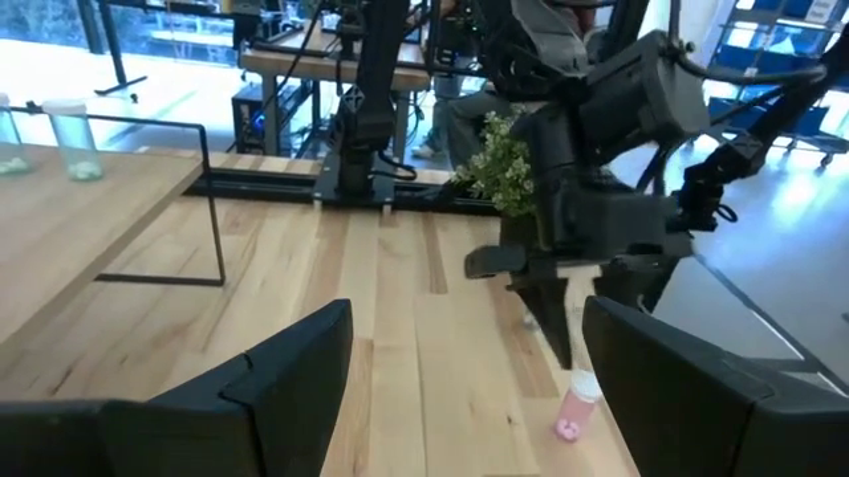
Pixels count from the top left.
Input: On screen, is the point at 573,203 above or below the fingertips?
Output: above
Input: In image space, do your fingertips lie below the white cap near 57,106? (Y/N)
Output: Y
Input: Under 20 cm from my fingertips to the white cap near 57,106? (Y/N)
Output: N
